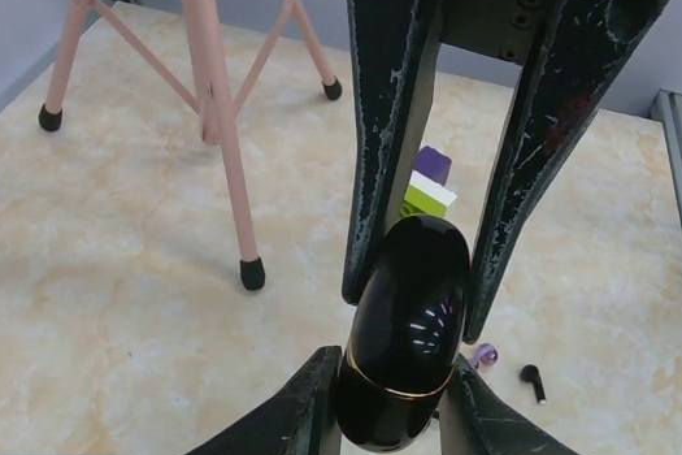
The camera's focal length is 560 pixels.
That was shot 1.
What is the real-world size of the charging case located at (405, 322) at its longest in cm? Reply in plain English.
In the real world, the longest dimension of the charging case located at (405, 322) is about 6 centimeters.
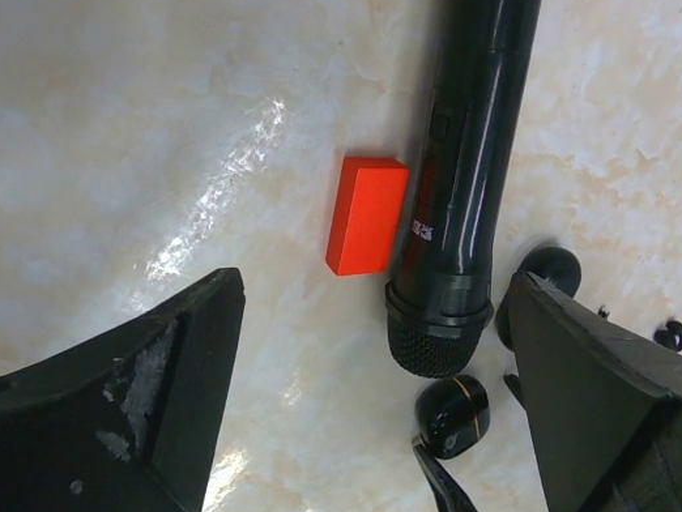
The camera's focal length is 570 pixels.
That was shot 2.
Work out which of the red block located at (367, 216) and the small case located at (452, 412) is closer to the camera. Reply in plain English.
The red block located at (367, 216) and the small case located at (452, 412) differ in depth, and the closer of them is the red block.
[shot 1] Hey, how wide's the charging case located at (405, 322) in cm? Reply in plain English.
To fit around the charging case located at (405, 322), the fingers should spread 2 centimeters.
